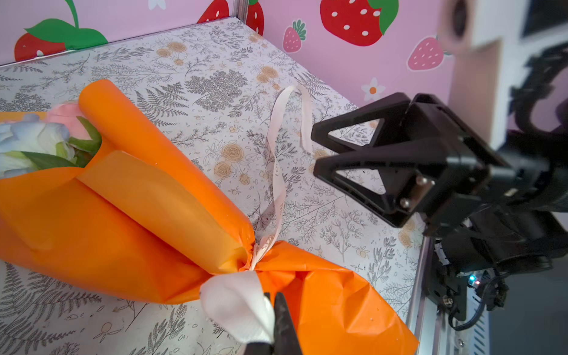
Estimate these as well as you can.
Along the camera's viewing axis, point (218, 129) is 14.9 inches out.
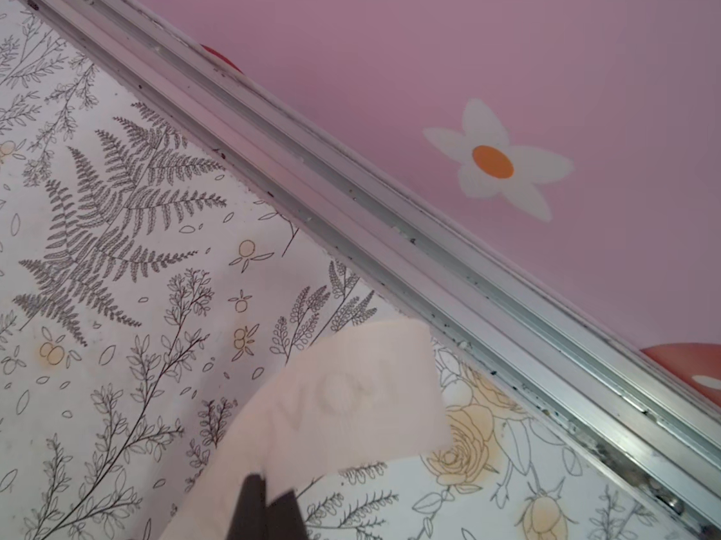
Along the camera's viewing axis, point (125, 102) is 9.0 inches out.
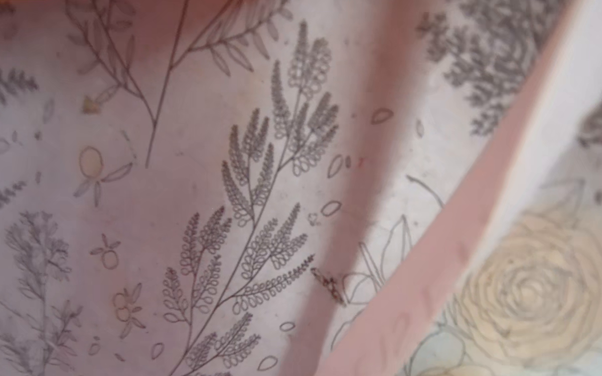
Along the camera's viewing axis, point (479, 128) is 3.2 inches out.
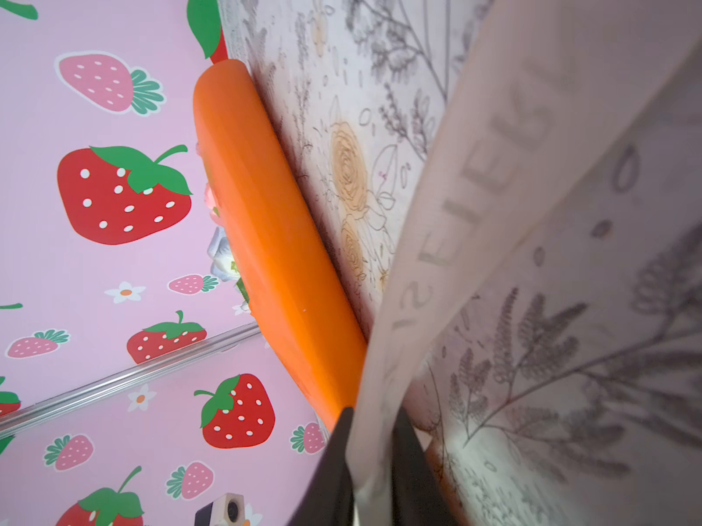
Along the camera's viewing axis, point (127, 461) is 28.8 inches out.
